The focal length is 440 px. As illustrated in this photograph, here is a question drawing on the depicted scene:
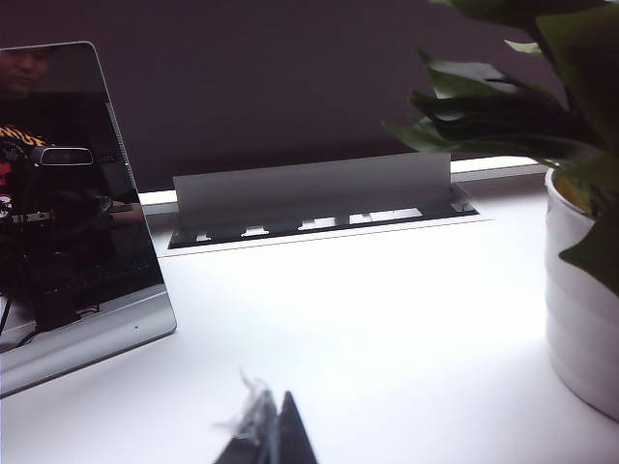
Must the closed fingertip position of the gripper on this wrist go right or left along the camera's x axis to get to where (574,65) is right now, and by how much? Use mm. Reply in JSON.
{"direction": "right", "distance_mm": 89}

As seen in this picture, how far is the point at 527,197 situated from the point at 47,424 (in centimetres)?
55.3

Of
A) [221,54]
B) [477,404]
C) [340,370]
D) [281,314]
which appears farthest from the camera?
[221,54]

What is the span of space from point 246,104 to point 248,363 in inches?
14.15

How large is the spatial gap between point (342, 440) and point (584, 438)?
0.470 ft

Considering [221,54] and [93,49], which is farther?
[221,54]

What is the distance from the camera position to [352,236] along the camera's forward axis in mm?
507

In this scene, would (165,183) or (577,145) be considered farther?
(165,183)

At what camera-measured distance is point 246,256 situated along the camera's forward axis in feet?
1.587

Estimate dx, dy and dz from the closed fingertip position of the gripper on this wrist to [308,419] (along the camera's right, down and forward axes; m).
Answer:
(0.003, 0.083, 0.191)

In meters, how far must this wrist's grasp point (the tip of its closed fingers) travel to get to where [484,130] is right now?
0.141

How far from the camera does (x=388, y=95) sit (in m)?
0.583

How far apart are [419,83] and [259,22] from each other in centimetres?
21.7

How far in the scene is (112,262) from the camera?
34.7 cm

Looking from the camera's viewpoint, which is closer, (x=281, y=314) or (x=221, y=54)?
(x=281, y=314)

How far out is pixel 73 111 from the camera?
0.313m

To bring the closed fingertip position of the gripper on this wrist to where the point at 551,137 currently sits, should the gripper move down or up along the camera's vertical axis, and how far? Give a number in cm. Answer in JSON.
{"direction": "up", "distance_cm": 7.4}

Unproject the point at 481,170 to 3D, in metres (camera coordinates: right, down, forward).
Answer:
(0.236, -0.090, 0.635)

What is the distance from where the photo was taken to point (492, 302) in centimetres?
38.2

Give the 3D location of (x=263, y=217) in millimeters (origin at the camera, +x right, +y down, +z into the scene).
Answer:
(-71, -21, 574)

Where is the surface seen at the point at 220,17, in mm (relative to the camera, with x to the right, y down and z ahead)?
(-116, -257, 526)

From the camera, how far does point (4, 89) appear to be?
0.957 feet

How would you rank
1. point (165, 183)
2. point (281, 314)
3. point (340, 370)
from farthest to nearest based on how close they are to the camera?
point (165, 183), point (281, 314), point (340, 370)

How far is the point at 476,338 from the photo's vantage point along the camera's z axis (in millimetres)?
342

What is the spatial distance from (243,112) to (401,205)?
0.241 metres

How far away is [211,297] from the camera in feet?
1.376

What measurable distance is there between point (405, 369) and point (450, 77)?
8.38 inches
